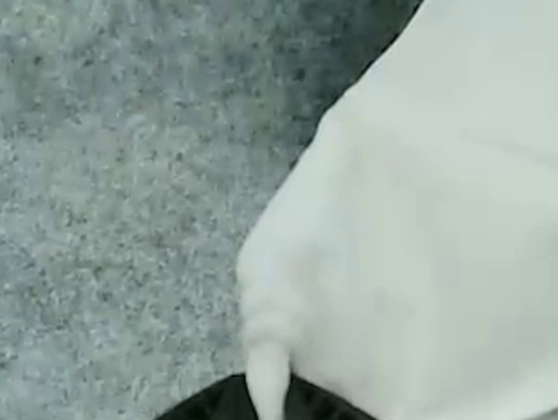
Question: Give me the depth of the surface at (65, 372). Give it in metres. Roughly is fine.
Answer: 0.18 m

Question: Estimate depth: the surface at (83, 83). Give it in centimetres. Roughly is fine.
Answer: 17 cm

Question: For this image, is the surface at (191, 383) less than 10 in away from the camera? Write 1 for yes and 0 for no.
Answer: 1

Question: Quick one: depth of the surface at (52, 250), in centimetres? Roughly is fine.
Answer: 17 cm

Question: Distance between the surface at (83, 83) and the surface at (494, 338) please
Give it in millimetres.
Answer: 96 mm

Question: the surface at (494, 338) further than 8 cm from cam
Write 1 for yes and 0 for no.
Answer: 1

